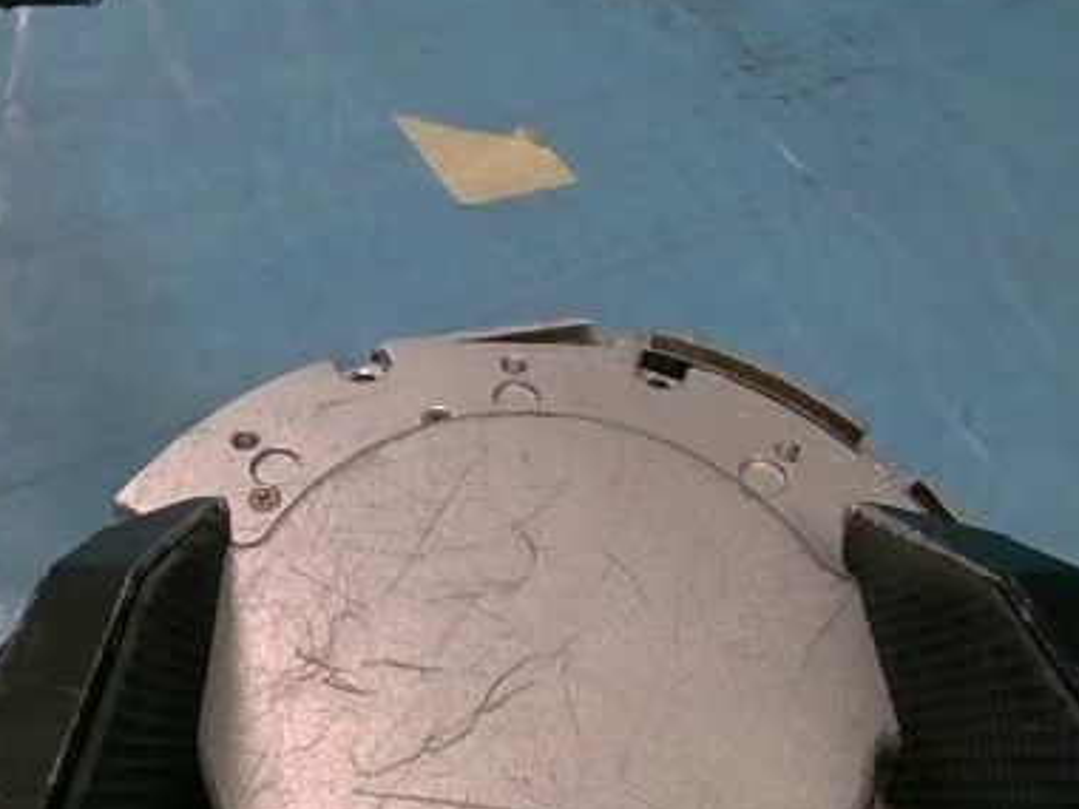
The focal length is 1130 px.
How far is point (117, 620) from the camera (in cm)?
7.8
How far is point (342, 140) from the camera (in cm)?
21.7
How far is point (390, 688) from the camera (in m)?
0.090
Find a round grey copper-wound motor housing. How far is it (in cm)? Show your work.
Position in the image: (549, 728)
Edge pixels: (202, 753), (887, 702)
Apparent size = √((887 - 202)² + (753 - 702)²) = 687 px
Real size ≈ 5.5 cm
Distance = focal length · real size / apparent size = 1130 · 5.5 / 687 = 9.0 cm
